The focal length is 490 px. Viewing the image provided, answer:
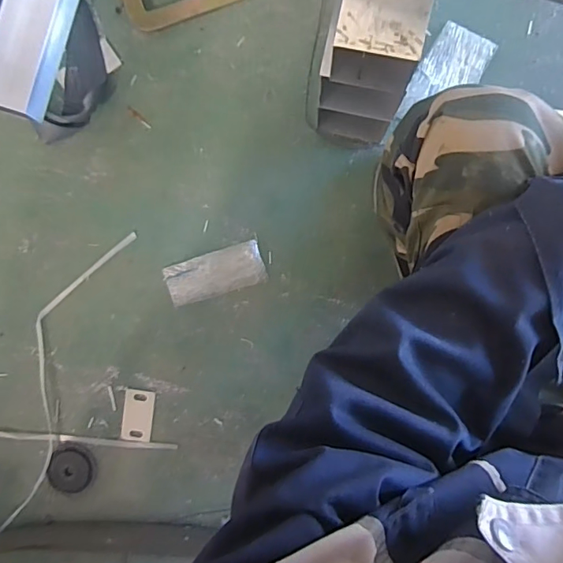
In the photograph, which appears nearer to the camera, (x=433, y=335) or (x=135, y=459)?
(x=433, y=335)

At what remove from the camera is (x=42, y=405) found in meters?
0.88

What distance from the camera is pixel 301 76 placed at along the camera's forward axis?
858 millimetres

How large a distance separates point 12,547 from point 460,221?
37.50 inches

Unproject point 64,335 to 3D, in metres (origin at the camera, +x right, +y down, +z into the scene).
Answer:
(-0.394, 0.098, 0.887)

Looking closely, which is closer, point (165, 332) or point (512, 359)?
point (512, 359)

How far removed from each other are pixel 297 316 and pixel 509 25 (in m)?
0.63

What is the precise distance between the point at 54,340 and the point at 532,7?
102.0 centimetres

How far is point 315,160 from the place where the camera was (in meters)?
0.87

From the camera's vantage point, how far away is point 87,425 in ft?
2.91

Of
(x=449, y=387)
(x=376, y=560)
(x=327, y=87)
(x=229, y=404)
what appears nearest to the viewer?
(x=376, y=560)

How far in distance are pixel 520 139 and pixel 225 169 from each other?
0.56 m

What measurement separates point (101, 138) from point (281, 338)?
48.1 cm

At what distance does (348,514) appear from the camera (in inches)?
10.74

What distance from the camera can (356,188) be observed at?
86.9 centimetres

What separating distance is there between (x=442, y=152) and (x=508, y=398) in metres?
0.21

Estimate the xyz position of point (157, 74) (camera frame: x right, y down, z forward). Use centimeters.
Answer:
(-22.2, -37.0, 87.5)

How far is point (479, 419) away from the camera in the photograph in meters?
0.39

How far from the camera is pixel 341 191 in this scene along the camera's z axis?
87.1cm

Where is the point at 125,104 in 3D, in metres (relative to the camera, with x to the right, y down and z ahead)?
(-0.276, -0.314, 0.869)

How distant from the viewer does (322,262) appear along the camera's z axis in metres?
0.88

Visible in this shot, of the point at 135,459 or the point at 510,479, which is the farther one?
the point at 135,459

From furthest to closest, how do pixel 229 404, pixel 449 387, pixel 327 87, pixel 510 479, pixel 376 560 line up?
1. pixel 229 404
2. pixel 327 87
3. pixel 449 387
4. pixel 510 479
5. pixel 376 560
